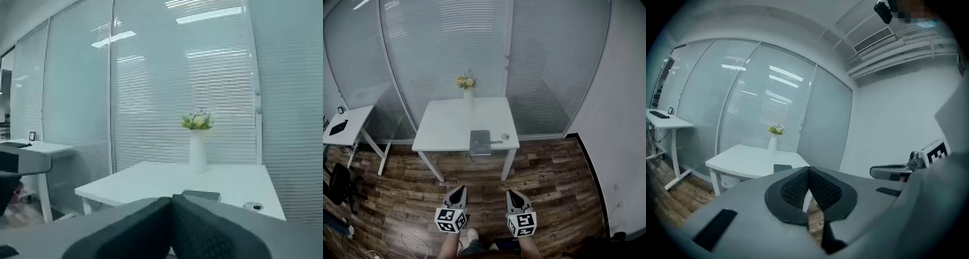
Checking: how far is the spot at pixel <133, 255> from the spot at pixel <137, 210> in mm?
Answer: 25 mm
What depth does the camera see the spot at pixel <178, 111> at in mm?
Answer: 1116 mm
What's nearer the camera in this picture, the spot at pixel <166, 114> or the spot at pixel <207, 179>?
Answer: the spot at pixel <207, 179>
Would you say the spot at pixel <93, 38> lies more than 2200 mm from where the camera is? Yes or no?
Answer: no
the spot at pixel <74, 150> or the spot at pixel <133, 255> nearer to camera
Answer: the spot at pixel <133, 255>
How far does the camera sit from the spot at pixel <137, 210> in mm?
Answer: 95 mm
